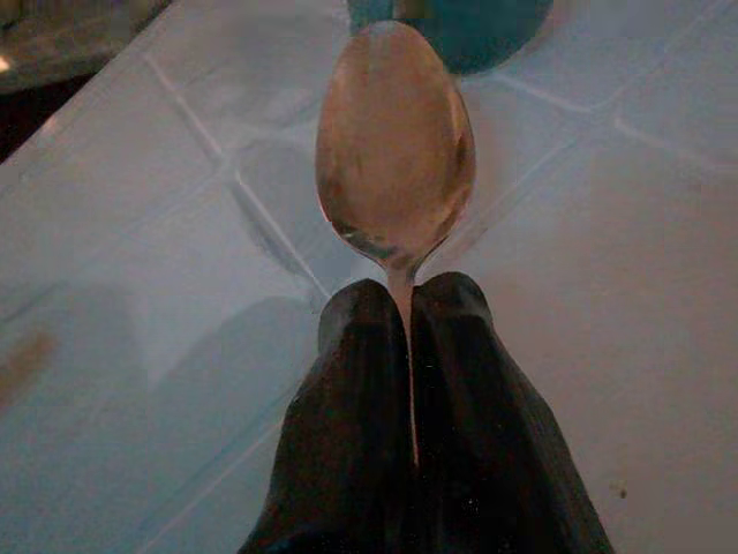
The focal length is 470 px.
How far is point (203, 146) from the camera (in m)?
0.219
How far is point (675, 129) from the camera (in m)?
0.141
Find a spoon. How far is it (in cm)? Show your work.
Location: (396, 141)
Opposite edges: (316, 159), (463, 208)
Apparent size = √((463 - 316)² + (208 - 159)²) = 155 px
True size ≈ 4.0 cm
Depth = focal length × true size / apparent size = 470 × 4.0 / 155 = 12.1 cm
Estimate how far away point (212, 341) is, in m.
0.134
